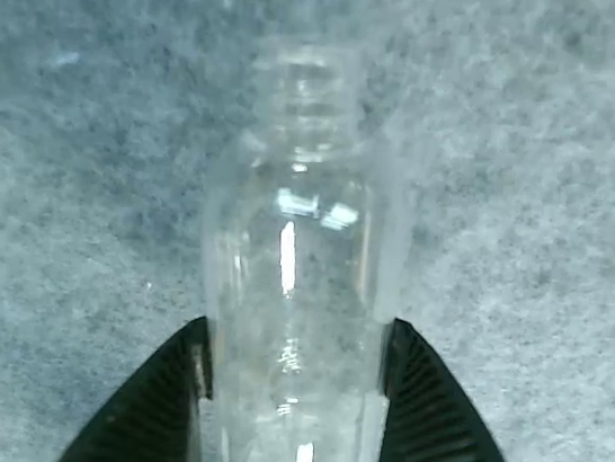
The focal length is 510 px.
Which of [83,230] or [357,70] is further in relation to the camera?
[83,230]

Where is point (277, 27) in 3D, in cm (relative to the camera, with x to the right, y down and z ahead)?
(-0.6, -4.1, 10.3)

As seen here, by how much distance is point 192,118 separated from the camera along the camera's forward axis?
114 mm

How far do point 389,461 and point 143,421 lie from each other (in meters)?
0.04

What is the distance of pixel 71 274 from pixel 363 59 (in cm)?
9.4

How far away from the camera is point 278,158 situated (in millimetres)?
110

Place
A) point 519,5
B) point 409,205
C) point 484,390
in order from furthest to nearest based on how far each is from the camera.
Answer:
1. point 484,390
2. point 409,205
3. point 519,5

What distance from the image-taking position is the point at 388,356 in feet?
0.38

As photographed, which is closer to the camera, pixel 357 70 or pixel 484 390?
pixel 357 70

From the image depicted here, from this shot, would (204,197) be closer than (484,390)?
Yes

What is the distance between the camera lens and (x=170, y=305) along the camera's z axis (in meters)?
0.14

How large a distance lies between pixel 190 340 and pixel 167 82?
0.186 ft

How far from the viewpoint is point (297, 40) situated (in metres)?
0.10

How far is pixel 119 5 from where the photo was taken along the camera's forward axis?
10.4 centimetres

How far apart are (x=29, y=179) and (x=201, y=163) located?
0.04 metres

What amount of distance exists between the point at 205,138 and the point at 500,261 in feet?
0.25

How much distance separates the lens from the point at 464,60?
0.338ft

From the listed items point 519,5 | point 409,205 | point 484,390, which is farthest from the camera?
point 484,390

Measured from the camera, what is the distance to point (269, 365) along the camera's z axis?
129mm

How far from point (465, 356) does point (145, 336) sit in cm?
9.1

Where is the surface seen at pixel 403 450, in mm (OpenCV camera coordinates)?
(17, 38, 86)

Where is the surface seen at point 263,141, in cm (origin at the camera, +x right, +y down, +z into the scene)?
(-1.0, -1.9, 10.9)

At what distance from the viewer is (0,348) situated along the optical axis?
0.15 meters
